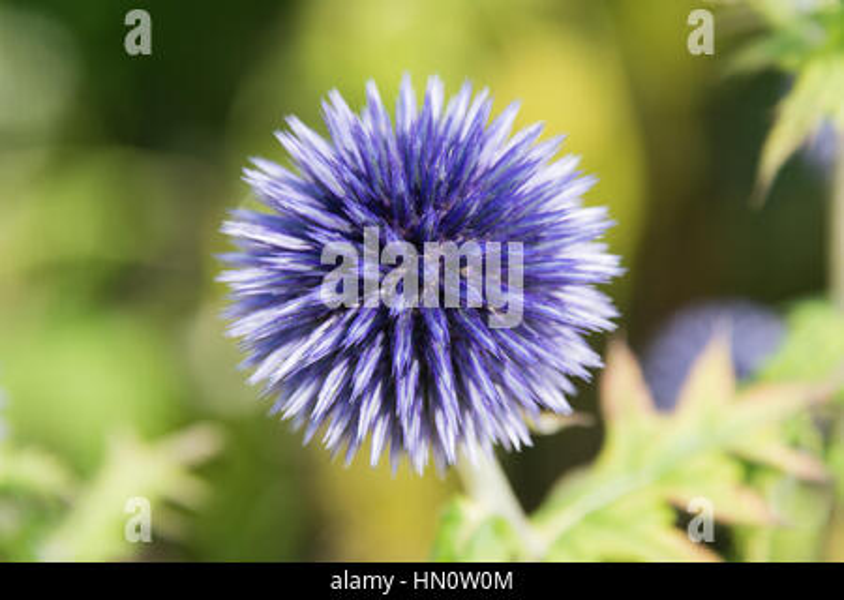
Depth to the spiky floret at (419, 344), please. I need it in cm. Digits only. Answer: 12.3
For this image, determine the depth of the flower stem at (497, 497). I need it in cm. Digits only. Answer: 13.5
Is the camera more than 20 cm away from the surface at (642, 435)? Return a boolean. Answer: false
